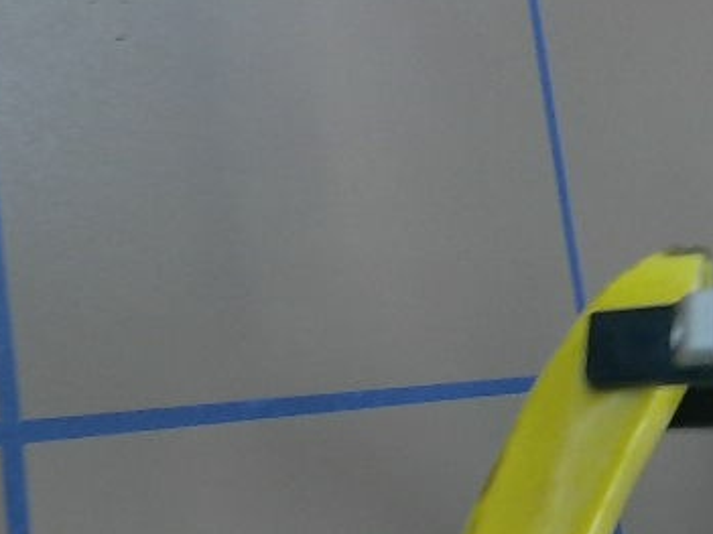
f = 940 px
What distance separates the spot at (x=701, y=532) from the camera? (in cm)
67.8 cm
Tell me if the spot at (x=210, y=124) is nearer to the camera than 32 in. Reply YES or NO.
YES
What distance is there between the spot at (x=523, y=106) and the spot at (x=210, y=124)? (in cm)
25.3 cm
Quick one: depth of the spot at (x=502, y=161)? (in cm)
62.9 cm
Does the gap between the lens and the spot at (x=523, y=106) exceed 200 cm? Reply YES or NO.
NO
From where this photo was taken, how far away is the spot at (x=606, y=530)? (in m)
0.261 m
